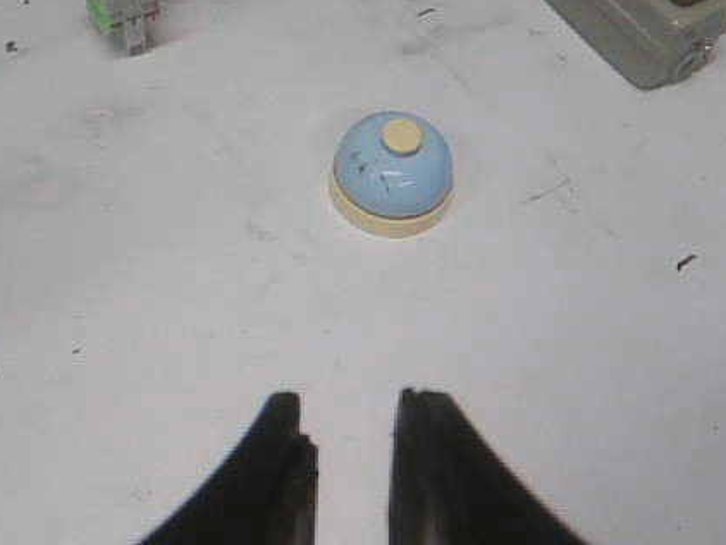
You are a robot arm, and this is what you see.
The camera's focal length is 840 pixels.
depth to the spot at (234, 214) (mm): 414
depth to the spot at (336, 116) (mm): 456
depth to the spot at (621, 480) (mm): 365
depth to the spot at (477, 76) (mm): 484
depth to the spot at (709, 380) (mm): 397
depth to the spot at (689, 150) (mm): 474
